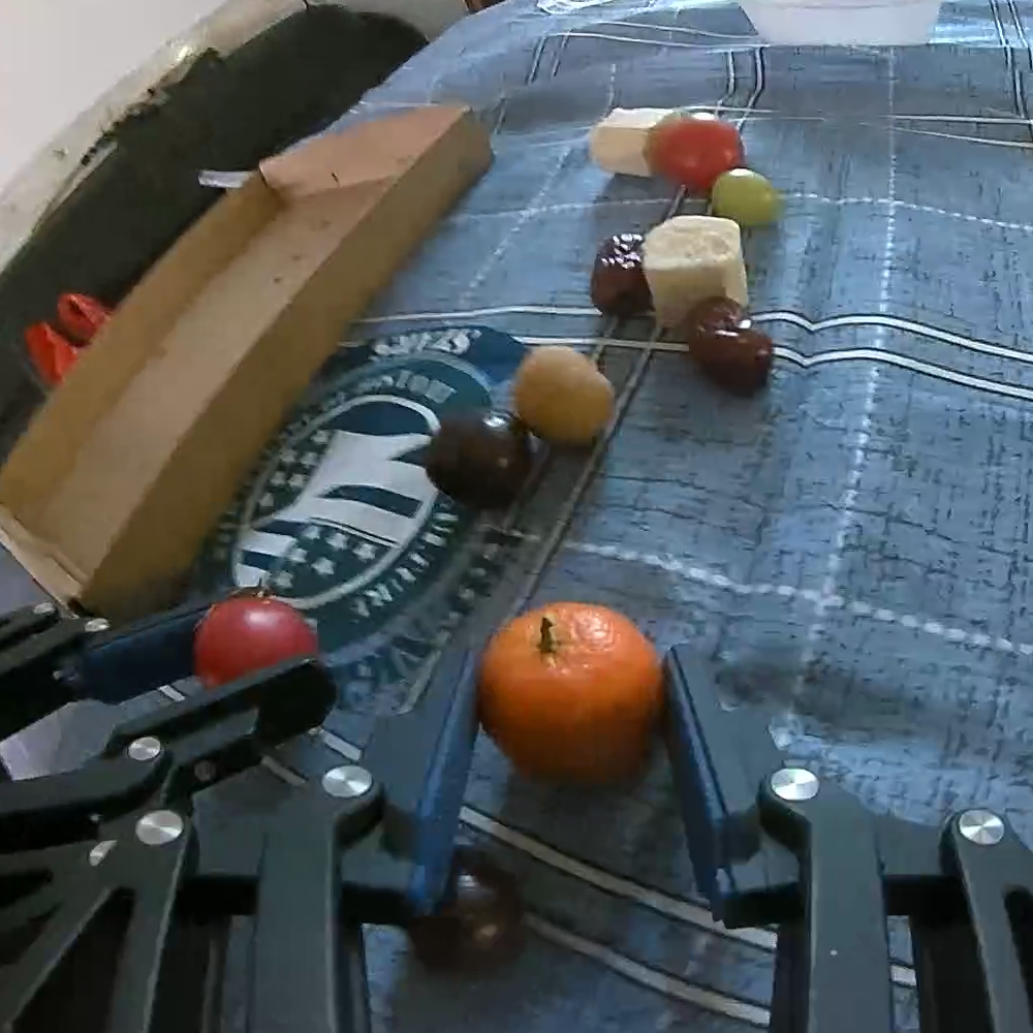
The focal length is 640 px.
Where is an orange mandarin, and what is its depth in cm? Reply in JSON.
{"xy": [572, 690], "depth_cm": 10.0}
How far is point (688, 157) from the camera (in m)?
0.21
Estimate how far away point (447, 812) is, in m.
0.08
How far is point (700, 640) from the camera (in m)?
0.13
